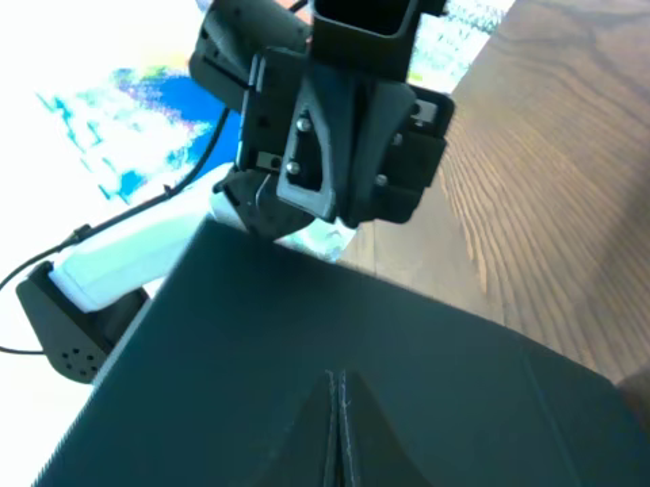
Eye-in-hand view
camera to the point at (259, 62) distance pls -> The camera is 0.211m from the point at (259, 62).
From where the camera stands, is the point at (455, 210) or the point at (527, 148) closer? -> The point at (527, 148), I think.
Need the farther of the point at (649, 192) and the point at (122, 163) from the camera. -> Farther: the point at (122, 163)
whether the point at (178, 221) is farther from the viewer than the point at (279, 89)
Reply YES or NO. -> YES
